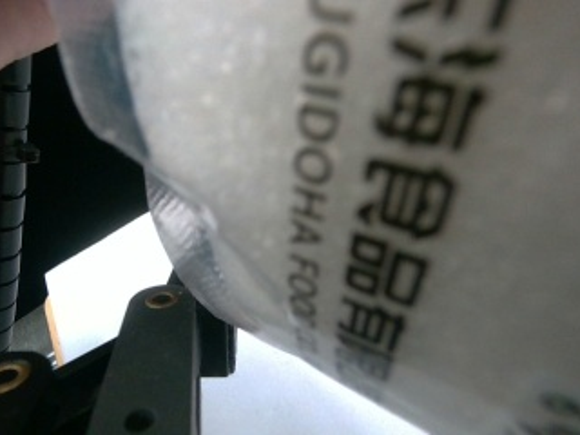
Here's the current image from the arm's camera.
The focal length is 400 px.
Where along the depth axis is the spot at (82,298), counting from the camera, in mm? 325 millimetres
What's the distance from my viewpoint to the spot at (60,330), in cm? 30.7 centimetres
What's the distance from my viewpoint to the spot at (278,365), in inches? 9.5 inches
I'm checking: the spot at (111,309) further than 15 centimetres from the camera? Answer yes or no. yes
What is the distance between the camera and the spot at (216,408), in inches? 9.1 inches
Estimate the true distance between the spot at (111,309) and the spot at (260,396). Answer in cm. 15.2 centimetres
